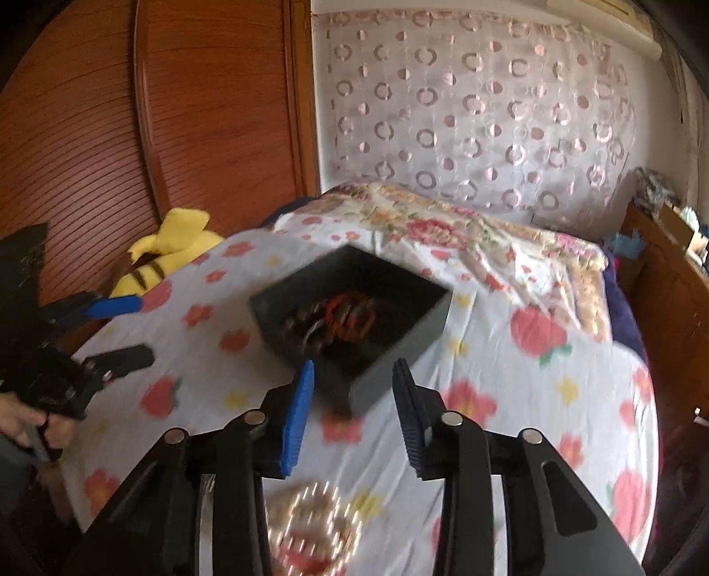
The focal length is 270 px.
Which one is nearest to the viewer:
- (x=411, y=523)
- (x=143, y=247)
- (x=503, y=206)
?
(x=411, y=523)

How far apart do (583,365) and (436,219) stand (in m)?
0.999

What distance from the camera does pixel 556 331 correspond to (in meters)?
0.250

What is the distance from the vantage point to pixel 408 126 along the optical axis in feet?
5.398

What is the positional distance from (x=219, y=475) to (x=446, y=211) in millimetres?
1296

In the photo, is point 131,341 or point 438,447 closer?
point 438,447

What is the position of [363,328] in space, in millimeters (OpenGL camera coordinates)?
(9, -26, -243)

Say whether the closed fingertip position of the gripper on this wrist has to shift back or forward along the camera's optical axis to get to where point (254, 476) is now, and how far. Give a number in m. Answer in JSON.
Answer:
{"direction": "back", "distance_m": 0.075}

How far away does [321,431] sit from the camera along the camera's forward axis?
0.188 metres

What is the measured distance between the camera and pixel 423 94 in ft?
4.720

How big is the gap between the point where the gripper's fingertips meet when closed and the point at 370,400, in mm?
72

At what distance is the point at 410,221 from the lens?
1.078 meters

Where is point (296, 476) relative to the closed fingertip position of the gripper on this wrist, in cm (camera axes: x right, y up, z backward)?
(-4.1, -8.8, -3.0)

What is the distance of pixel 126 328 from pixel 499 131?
203.4 centimetres

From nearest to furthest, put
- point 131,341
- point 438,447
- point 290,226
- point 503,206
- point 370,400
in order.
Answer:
point 438,447 < point 370,400 < point 131,341 < point 290,226 < point 503,206

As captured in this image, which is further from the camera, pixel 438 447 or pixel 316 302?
pixel 316 302

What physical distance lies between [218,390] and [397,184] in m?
2.062

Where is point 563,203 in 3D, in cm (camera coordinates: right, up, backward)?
(145.5, 66.1, -138.8)

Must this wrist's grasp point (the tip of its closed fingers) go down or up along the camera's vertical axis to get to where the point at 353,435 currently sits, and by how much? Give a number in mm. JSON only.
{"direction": "down", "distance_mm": 65}

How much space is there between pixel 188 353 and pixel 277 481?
16.8 centimetres

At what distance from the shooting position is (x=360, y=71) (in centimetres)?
149.6

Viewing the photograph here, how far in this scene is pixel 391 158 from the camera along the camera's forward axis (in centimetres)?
186.6

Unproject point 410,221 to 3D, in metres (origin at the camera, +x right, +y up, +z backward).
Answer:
(0.238, 0.321, -1.078)

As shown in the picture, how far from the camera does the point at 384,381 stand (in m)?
0.191

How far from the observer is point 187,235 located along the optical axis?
593mm

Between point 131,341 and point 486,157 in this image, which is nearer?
point 131,341

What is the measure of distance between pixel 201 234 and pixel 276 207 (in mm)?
584
